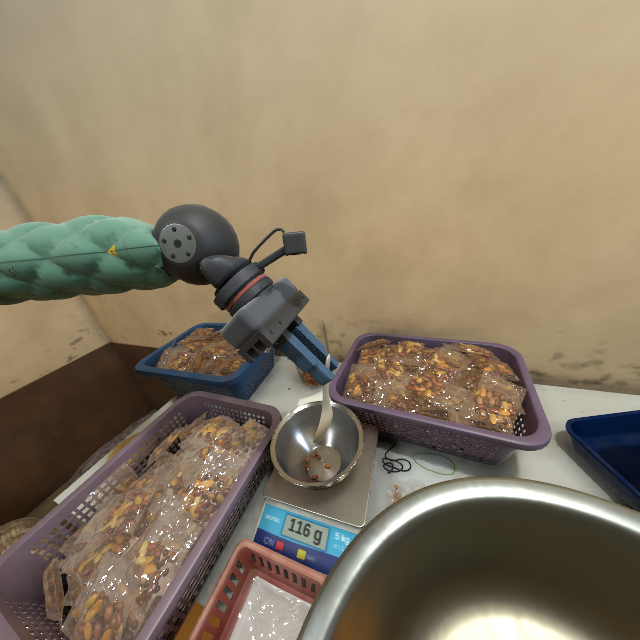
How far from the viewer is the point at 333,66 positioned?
0.425 meters

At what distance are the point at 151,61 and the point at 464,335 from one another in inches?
37.08

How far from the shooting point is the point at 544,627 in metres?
0.244

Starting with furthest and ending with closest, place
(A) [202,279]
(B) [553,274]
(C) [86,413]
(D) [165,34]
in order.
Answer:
(C) [86,413] > (D) [165,34] > (B) [553,274] > (A) [202,279]

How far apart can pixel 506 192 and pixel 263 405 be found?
59.3cm

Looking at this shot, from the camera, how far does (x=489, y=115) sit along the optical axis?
384mm

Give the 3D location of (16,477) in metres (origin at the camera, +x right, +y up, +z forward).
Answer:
(-1.269, -0.659, 1.003)

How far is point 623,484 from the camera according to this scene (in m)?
0.324

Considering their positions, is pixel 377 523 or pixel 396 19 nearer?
pixel 377 523

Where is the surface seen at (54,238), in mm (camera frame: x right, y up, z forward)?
(-267, 82, 241)

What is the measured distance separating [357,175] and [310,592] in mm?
671

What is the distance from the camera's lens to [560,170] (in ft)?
1.260

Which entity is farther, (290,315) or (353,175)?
(353,175)

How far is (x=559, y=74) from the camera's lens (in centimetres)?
34.0

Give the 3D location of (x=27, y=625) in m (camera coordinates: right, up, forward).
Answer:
(-0.327, -0.342, 0.268)

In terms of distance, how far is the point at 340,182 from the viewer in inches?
20.05

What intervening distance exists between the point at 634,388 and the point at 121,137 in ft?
4.447

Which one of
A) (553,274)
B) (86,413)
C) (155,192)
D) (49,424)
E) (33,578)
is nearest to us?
(33,578)

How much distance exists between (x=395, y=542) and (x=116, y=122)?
1.044 meters

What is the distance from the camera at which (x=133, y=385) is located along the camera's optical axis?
139.8cm

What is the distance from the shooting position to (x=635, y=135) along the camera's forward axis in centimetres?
34.1

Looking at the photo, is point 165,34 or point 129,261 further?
point 165,34

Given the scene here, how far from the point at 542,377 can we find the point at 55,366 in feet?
5.928
